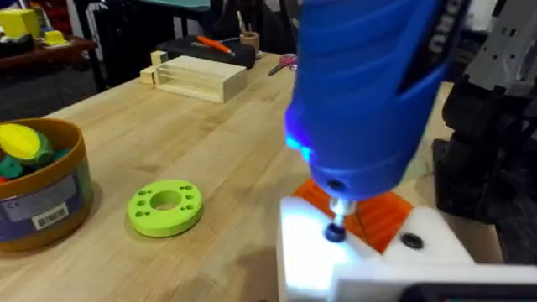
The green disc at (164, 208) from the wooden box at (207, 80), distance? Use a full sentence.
The green disc at (164, 208) and the wooden box at (207, 80) sit about 36.7 centimetres from each other.
